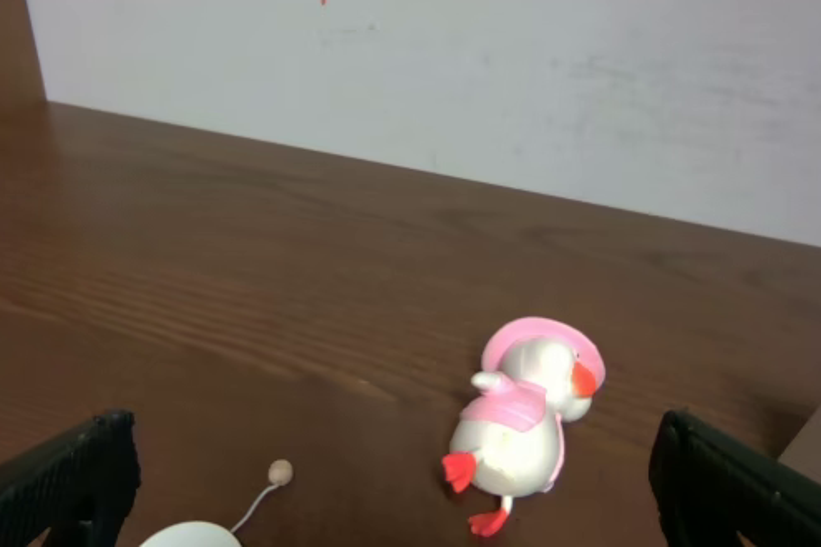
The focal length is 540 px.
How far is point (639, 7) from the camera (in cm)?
49.9
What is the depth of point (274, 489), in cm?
26.5
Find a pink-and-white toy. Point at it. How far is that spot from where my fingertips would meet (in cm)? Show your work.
Where the fingertips would meet: at (381, 440), depth ≈ 9.5 cm
Pink-and-white toy: at (539, 380), depth ≈ 28.7 cm
Forward = object depth − fingertip depth = 28.7 − 9.5 = 19.2 cm
Right of the fingertips ≈ 8.2 cm
Down from the fingertips ≈ 3.6 cm
Total distance = √(forward² + right² + down²) = √(19.2² + 8.2² + 3.6²) = 21.2 cm
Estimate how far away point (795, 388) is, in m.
0.377
